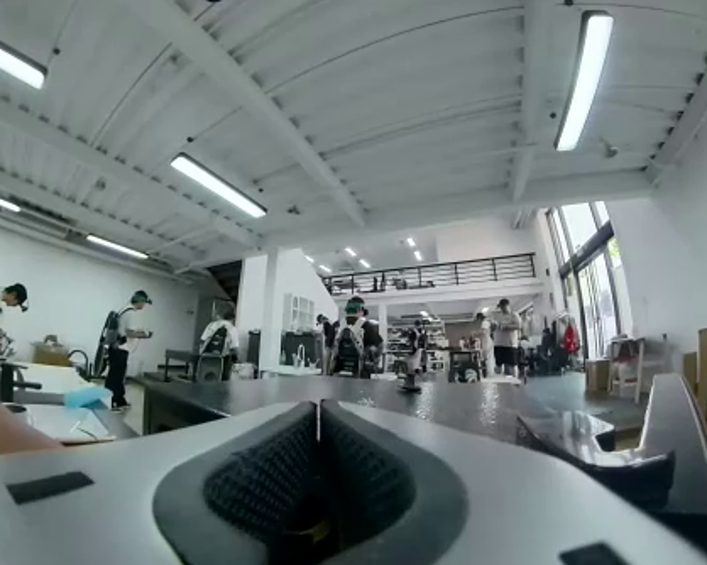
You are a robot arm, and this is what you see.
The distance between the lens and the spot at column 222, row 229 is 3.43 m.
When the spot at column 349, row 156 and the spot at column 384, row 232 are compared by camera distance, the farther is the spot at column 384, row 232.
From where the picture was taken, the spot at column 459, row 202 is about 3.07 m away.
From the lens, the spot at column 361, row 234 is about 3.51 m away.
